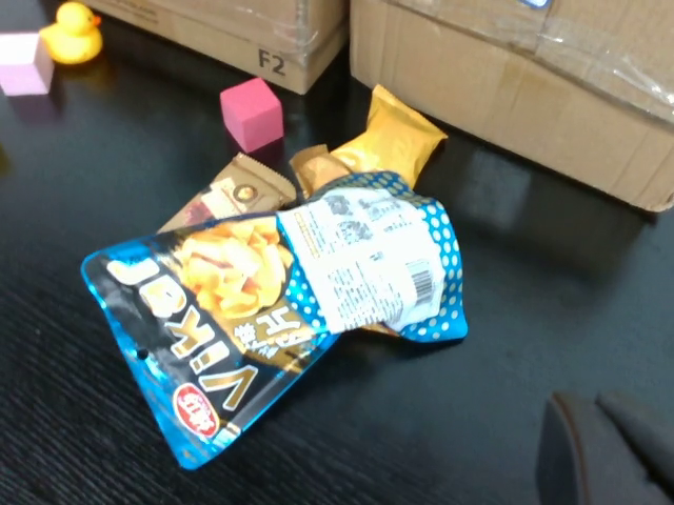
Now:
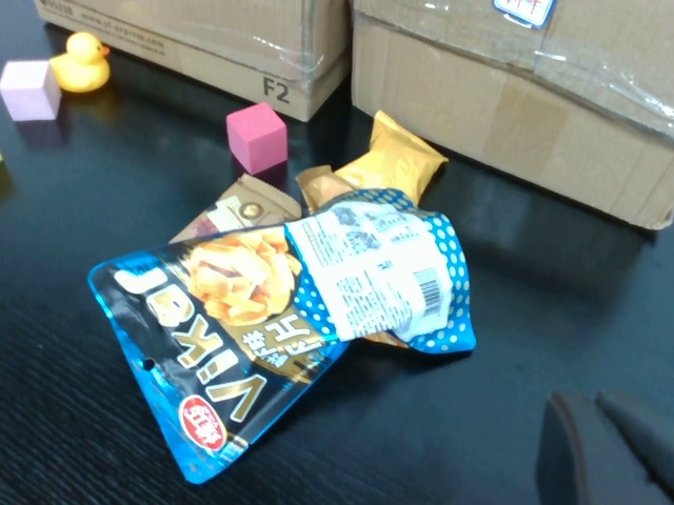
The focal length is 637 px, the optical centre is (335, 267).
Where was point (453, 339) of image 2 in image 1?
[445, 326]
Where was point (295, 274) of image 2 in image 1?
[286, 265]
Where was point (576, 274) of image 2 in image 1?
[572, 258]
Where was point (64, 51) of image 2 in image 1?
[55, 21]
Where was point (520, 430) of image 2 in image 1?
[508, 419]
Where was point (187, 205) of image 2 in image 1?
[184, 182]
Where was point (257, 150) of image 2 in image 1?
[251, 129]
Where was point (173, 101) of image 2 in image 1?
[167, 72]
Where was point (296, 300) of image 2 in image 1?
[287, 292]
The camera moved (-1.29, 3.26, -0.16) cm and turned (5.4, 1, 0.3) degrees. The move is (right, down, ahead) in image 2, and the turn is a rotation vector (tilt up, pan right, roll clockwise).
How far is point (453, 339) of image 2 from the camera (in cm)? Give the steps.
In image 1: (445, 326)
Lens distortion: small
Without the rotation = (445, 326) rotated by (-5.4, -1, -0.3) degrees = (435, 386)
Shift in y = 386 − 339 = 47 px
Pixels from centre = 386 − 267 = 119 px
Depth = (focal length × move down − pixels from centre × move ahead) / shift = (637 × 3.26 − 119 × (-0.16)) / 47 = (2076.62 − (-19.04)) / 47 = 2095.66 / 47 = 44.6 cm
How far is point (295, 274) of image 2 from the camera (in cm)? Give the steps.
In image 1: (286, 265)
Lens distortion: small
Without the rotation = (286, 265) rotated by (-5.4, -1, -0.3) degrees = (275, 326)
Shift in y = 326 − 274 = 52 px
Pixels from centre = 326 − 267 = 59 px
Depth = (focal length × move down − pixels from centre × move ahead) / shift = (637 × 3.26 − 59 × (-0.16)) / 52 = (2076.62 − (-9.44)) / 52 = 2086.06 / 52 = 40.1 cm
